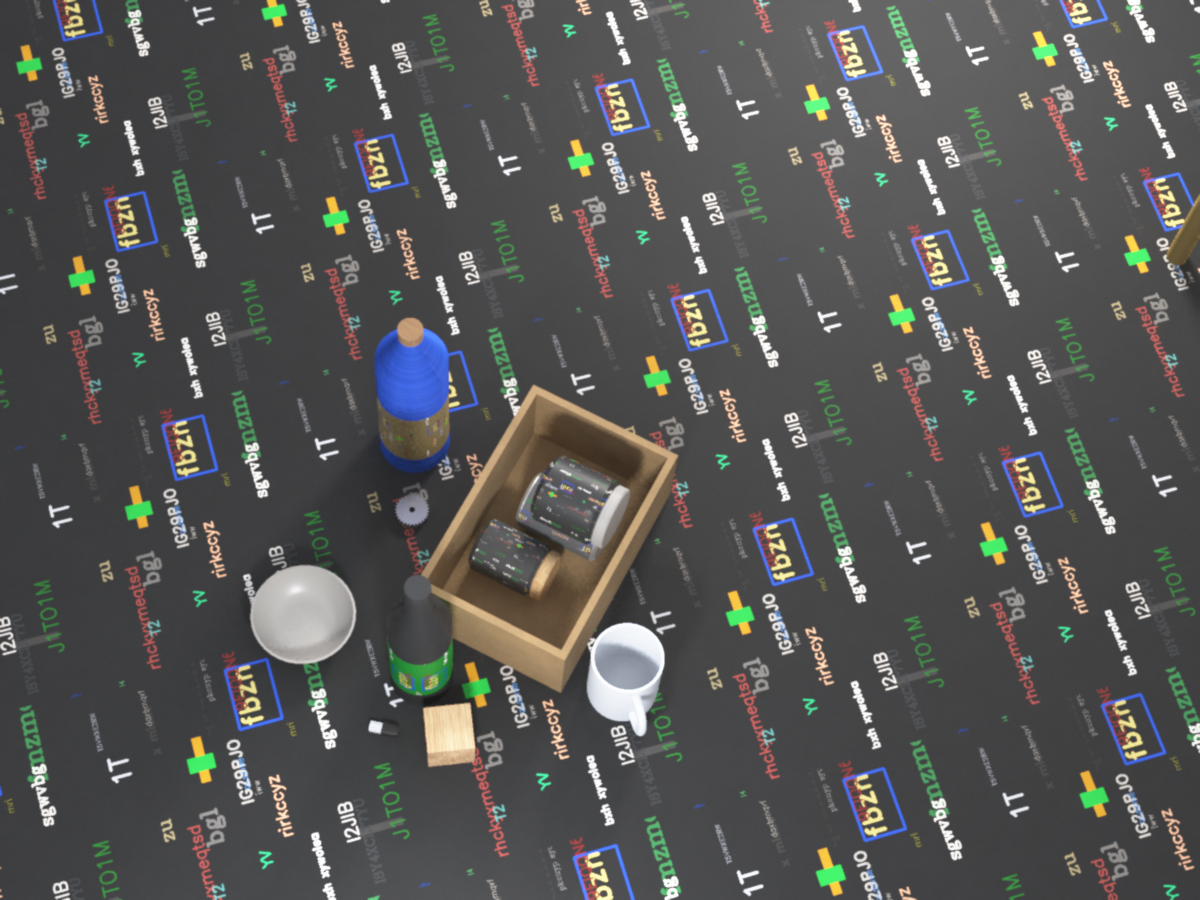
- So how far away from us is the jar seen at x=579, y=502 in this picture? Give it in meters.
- Depth: 2.8 metres.
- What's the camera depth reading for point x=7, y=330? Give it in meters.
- Depth: 3.0 metres.
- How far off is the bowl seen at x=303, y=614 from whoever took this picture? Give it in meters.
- 2.9 metres from the camera.
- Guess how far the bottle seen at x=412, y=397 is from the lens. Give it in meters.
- 2.8 metres, roughly.
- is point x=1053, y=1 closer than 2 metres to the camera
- no
